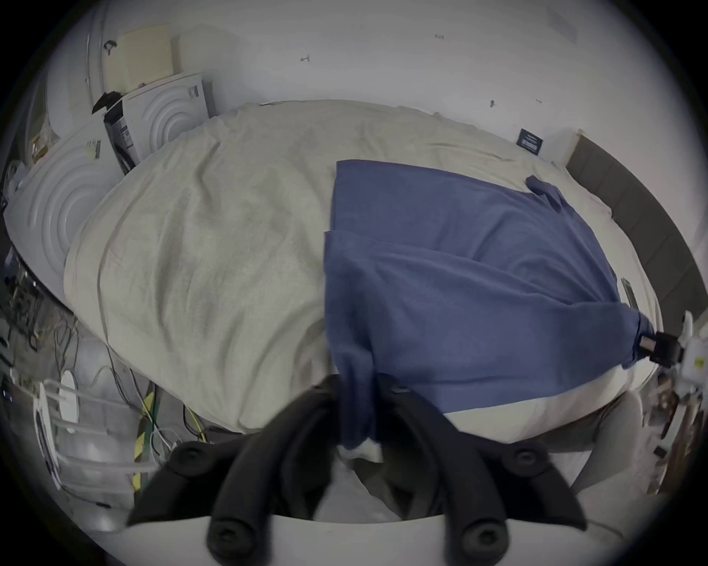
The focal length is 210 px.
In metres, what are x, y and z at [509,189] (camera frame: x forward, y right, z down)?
(0.300, 0.290, -0.176)

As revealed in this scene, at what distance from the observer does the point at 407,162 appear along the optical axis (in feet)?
1.051

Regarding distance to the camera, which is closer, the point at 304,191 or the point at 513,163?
the point at 304,191

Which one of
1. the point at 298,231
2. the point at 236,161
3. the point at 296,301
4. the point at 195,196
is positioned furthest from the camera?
the point at 236,161

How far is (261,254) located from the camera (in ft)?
0.633

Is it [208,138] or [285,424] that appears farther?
[208,138]

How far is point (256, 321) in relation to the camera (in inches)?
6.29

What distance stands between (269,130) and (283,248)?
424 millimetres

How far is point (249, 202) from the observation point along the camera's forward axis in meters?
0.231

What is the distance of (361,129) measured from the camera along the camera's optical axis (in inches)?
16.30

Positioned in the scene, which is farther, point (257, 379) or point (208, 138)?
point (208, 138)

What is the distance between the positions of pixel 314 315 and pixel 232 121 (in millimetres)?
825

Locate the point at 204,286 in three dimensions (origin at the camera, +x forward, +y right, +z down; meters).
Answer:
(0.171, -0.146, 0.003)

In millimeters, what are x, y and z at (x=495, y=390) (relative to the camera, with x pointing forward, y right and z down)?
(145, 125, 95)

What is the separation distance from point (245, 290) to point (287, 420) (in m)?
0.138

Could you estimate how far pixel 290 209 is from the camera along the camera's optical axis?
0.229m

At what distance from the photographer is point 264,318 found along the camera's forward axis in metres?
0.161

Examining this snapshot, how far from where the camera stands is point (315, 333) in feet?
0.518

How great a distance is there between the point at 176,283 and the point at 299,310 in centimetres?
14.7

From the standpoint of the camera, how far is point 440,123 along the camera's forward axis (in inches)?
23.58

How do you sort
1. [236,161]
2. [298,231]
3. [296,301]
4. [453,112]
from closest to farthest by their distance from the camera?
[296,301] → [298,231] → [236,161] → [453,112]

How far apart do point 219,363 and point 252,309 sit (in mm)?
57

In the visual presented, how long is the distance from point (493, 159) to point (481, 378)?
0.572 m
